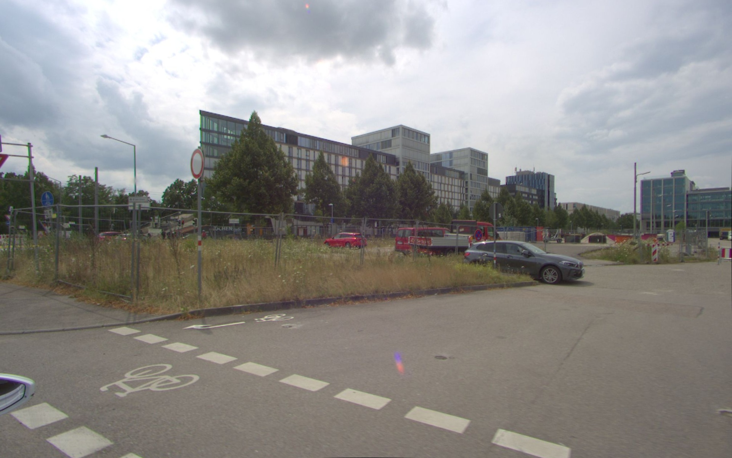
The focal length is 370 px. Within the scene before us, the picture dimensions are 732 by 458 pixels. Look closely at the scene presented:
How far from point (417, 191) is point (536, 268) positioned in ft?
168

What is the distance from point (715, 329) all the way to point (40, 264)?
15277mm

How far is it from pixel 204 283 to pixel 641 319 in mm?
9115

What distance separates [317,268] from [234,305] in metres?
3.24

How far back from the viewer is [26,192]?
6060 centimetres

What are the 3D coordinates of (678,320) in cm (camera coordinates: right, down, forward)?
(626, 161, 750)

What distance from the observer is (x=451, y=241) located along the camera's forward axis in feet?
68.9

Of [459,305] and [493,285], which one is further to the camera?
[493,285]

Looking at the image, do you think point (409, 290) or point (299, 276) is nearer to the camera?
point (299, 276)

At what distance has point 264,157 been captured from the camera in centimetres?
4084

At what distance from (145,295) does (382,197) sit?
48217mm

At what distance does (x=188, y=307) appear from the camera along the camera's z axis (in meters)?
6.80

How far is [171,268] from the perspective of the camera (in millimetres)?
9667

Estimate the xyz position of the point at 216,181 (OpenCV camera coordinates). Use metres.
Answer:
(-16.54, -5.77, 41.19)

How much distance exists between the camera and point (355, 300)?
873 centimetres

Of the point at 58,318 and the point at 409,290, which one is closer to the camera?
the point at 58,318

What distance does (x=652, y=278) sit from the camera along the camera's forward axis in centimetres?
1477

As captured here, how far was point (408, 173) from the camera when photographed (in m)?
64.5

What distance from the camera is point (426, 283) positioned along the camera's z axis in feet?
33.6

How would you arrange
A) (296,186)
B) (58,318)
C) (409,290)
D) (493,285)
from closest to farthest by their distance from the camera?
(58,318) < (409,290) < (493,285) < (296,186)

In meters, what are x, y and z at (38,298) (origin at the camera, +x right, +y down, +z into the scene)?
(-6.83, 1.24, 7.79)

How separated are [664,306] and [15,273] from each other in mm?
17358

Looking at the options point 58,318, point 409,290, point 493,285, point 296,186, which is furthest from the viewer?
point 296,186
